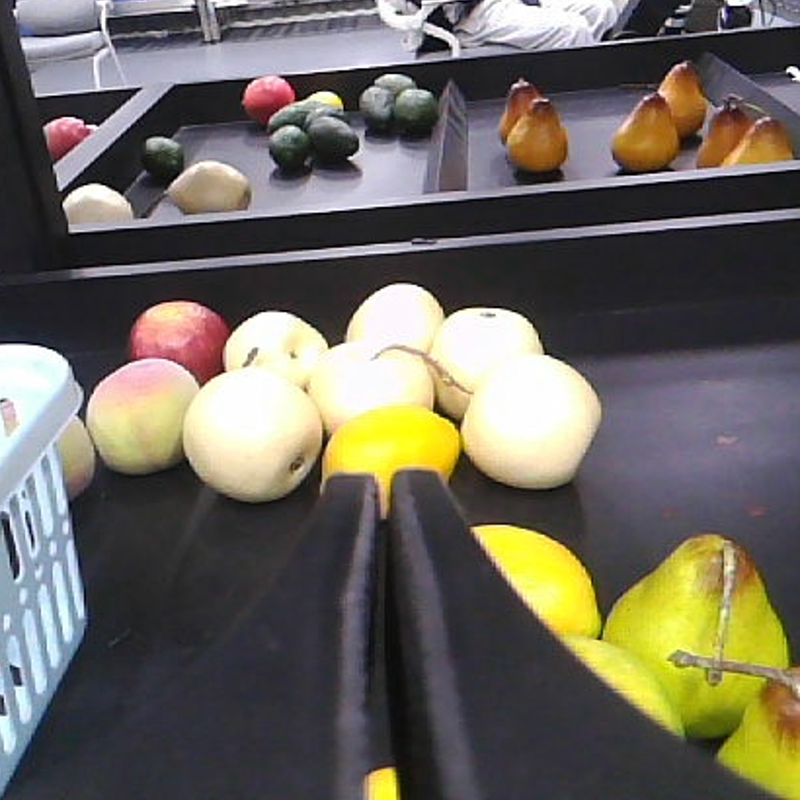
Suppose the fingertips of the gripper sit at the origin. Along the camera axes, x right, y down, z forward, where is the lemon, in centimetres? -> (7.5, 9.2, 31.8)
